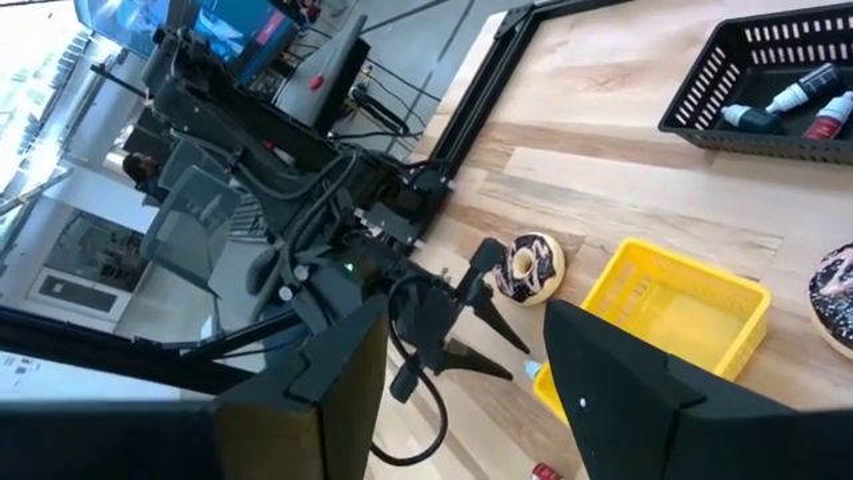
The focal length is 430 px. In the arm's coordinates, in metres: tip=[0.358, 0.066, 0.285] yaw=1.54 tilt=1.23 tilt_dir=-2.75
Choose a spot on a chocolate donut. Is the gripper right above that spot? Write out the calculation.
Chocolate donut: pixel (527, 264)
Spot straight below the gripper: (810, 475)
Error right in the image ≈ -0.151 m
Error up in the image ≈ 0.224 m
Image right, in the arm's axes = (cos(yaw), sin(yaw)) = (cos(1.54), sin(1.54)) = (0.031, 1.000)
Image up, in the arm's axes = (-sin(yaw), cos(yaw)) = (-1.000, 0.031)
Move = error right × image right + error up × image up = -0.151 × (0.031, 1.000) + 0.224 × (-1.000, 0.031) = (-0.229, -0.144) m
New position = tip + move = (0.358, 0.066) + (-0.229, -0.144) = (0.129, -0.078) m
Length of the move = √((-0.229)² + (-0.144)²) = 0.271 m
Lined up (within 0.02 m)? 0.271 ≥ 0.02, so no
